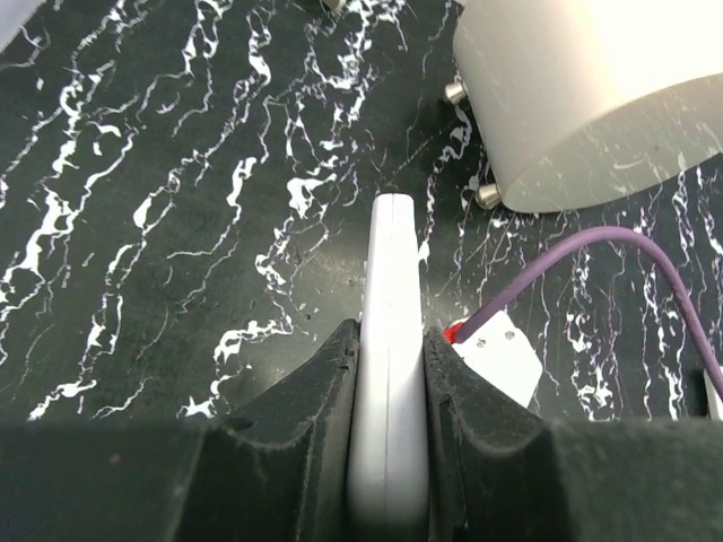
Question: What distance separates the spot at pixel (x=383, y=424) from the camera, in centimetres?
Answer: 10.2 cm

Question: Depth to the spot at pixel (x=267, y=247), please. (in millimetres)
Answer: 420 mm

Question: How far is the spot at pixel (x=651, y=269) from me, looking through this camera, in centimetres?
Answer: 55.5 cm

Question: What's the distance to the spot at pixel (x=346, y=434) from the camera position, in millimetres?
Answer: 107 mm

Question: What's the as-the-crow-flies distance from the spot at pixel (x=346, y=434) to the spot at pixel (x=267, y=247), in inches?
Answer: 12.9 in

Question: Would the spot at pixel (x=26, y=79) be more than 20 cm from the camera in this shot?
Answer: yes

